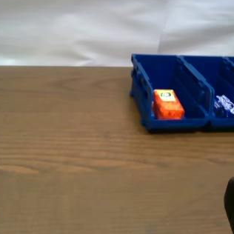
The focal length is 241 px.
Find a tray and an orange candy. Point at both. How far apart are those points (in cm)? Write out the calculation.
Tray: at (176, 124), depth: about 38.5 cm
Orange candy: at (168, 104), depth: about 39.8 cm
Gap across the image: about 3.3 cm
Depth gap = 39.8 - 38.5 = 1.3 cm
Straight-line distance = sqrt(gap across the image^2 + depth gap^2) = sqrt(3.3^2 + 1.3^2) = 3.5 cm
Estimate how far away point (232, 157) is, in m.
0.36
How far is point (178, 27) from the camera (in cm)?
58.6
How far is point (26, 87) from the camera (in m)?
0.52
